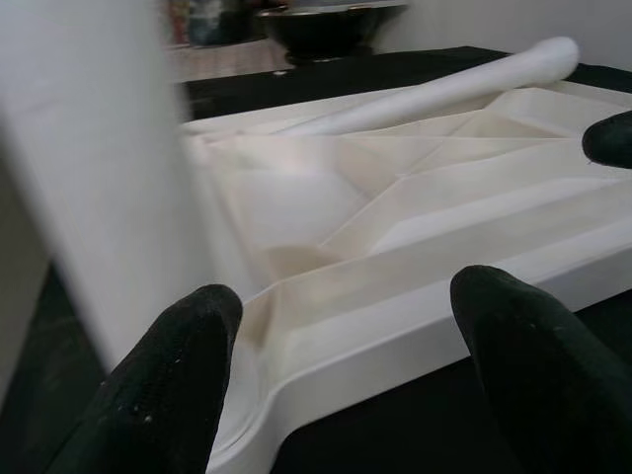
From the lens, the spot at (374, 28) is about 109.8 cm away.
In terms of distance to the camera, between the spot at (393, 119) and the spot at (311, 343) the larger belongs to the spot at (393, 119).
The distance between the lens and the spot at (431, 18) is 92.5 cm.
The z-distance from the camera to the spot at (34, 344) is 21.0 cm.
A string stretched from the spot at (393, 119) to the spot at (300, 19) would measure 70.9 cm.
The spot at (300, 19) is at a depth of 94.4 cm.
Along the camera's viewing axis, the spot at (515, 357) is 7.3 cm out.
The spot at (311, 343) and the spot at (374, 28) sit about 113.6 cm from each other.
